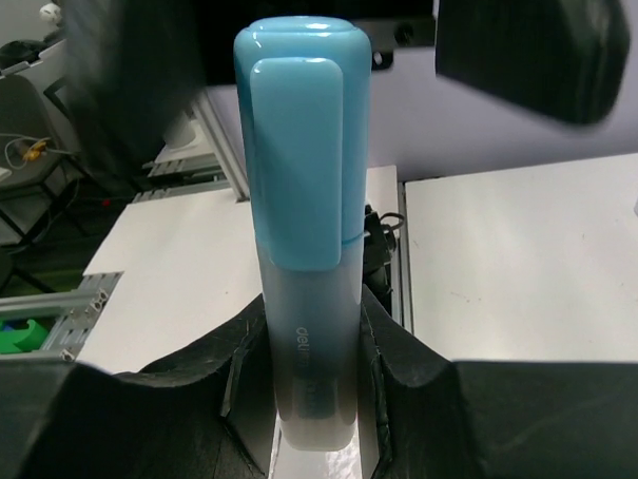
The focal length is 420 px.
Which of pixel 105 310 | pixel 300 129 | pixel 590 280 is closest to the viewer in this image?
pixel 300 129

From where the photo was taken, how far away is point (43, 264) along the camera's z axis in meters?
2.347

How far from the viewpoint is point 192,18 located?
0.099 meters

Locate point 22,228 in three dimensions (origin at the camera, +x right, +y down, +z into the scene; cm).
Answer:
(-174.6, -6.5, 248.1)

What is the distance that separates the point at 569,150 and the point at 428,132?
0.829 ft

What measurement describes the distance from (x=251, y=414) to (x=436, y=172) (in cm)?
74.7

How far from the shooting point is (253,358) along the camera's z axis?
92 mm

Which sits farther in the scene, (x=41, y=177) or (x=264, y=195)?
(x=41, y=177)

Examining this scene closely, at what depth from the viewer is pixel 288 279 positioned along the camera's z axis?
0.090 meters

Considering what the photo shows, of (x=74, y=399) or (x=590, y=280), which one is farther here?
(x=590, y=280)

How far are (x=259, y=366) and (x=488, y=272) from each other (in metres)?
0.530

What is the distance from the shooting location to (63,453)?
0.119 feet

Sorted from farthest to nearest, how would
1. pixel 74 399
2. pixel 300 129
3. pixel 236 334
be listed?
pixel 236 334 > pixel 300 129 > pixel 74 399

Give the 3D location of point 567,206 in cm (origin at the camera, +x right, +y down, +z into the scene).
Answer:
(38.1, -5.1, 61.4)

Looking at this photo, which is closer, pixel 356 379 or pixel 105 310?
pixel 356 379

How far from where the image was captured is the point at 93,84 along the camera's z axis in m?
0.049

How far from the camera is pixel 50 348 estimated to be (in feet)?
2.256

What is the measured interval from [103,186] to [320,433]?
10.082ft

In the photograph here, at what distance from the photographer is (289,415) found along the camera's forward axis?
0.116 m

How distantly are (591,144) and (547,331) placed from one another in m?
0.403

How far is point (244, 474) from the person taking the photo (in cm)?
8.6

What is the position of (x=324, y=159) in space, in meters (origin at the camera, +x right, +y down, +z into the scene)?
(0.001, -0.014, 0.075)

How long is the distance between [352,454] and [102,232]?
2.356 metres
